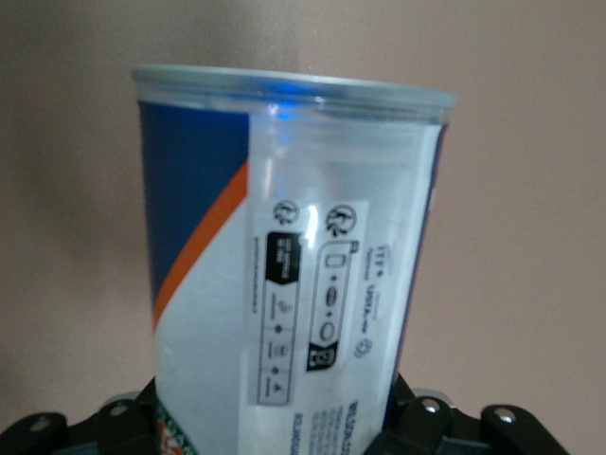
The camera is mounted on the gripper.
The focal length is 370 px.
### Which side of the fingers is the can near x=294, y=246 on, and how far over? Report lengths in centimeters.
right: 0.8

### Along the gripper's own up/down axis, how far is the can near x=294, y=246 from the gripper's pointing line? Report lengths in centimeters.
up: 6.5

### Where along the depth axis is the can near x=294, y=246, counting from the camera? Report lengths in centimeters.
7.8

